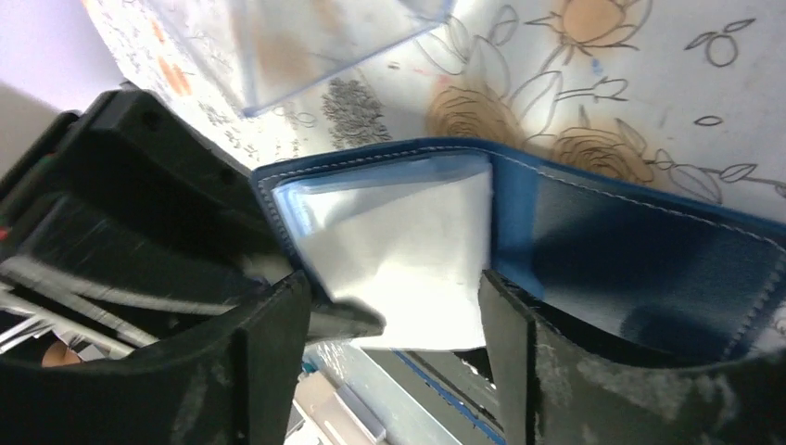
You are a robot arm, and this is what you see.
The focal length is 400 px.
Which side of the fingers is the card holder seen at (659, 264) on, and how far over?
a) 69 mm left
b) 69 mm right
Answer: b)
